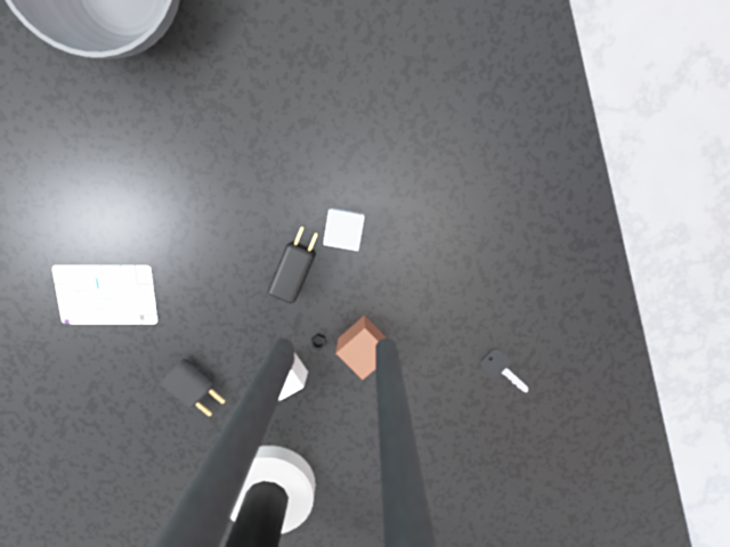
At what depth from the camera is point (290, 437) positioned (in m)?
0.37

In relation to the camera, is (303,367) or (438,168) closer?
(438,168)

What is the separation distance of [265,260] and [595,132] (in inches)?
11.92

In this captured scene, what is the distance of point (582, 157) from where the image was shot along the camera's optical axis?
1.023 ft

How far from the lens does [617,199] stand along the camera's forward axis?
939 mm

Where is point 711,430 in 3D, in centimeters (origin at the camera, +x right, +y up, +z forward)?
(102.8, -46.6, 109.0)

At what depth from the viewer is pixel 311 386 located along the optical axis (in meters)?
0.35

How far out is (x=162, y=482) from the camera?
1.236 feet

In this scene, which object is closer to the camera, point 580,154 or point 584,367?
point 580,154

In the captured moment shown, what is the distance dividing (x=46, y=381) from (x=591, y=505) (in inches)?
22.22

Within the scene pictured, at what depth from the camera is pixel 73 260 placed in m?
0.33

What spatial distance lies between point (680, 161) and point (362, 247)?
3.362ft

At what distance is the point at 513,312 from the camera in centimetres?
34.1

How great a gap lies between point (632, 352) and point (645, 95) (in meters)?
0.85

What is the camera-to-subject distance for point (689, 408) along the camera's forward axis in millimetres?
1073

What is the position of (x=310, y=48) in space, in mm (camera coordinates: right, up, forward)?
(-43, 179, 291)
